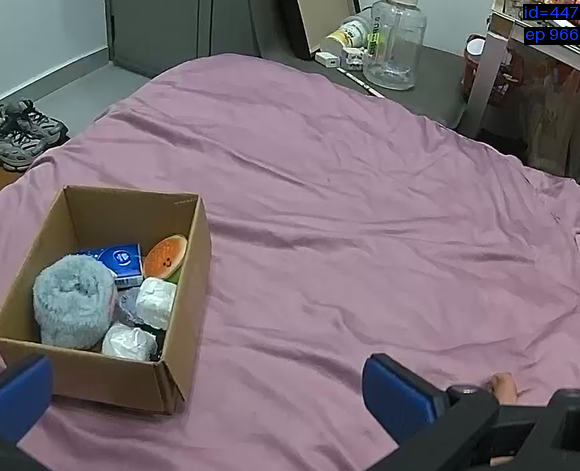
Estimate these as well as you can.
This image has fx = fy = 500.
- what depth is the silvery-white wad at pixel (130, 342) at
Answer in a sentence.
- Seen from the camera, the silvery-white wad at pixel (130, 342) lies at a depth of 0.392 m.
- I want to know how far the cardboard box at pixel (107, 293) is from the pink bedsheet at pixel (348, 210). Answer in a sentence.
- A string stretched from the cardboard box at pixel (107, 293) to the pink bedsheet at pixel (348, 210) would measure 0.333 m.
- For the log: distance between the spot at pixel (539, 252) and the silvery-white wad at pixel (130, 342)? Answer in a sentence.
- In the real scene, the spot at pixel (539, 252) and the silvery-white wad at pixel (130, 342) are separated by 0.549 m, point to point.
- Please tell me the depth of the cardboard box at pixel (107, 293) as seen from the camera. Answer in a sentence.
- Measured from the camera, the cardboard box at pixel (107, 293) is 0.422 m away.
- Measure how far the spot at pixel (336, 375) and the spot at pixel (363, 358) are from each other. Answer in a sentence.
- The actual distance between the spot at pixel (336, 375) and the spot at pixel (363, 358) is close to 0.032 m.
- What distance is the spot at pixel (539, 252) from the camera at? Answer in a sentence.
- The distance from the camera to the spot at pixel (539, 252) is 0.636 m.
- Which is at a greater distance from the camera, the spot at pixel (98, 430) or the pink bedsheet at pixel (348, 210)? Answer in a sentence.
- Of the spot at pixel (98, 430) and the pink bedsheet at pixel (348, 210), the more distant from the viewpoint is the pink bedsheet at pixel (348, 210).
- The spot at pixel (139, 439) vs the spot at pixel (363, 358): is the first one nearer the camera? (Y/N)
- Y.
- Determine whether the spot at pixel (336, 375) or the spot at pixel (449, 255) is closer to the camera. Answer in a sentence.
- The nearer to the camera, of the spot at pixel (336, 375) and the spot at pixel (449, 255), is the spot at pixel (336, 375).
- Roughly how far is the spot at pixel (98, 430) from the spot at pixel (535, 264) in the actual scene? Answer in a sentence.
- The segment joining the spot at pixel (98, 430) and the spot at pixel (535, 264) has a length of 0.566 m.
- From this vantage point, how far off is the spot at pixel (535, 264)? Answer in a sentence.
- Relative to the camera, the spot at pixel (535, 264) sits at a depth of 0.618 m.
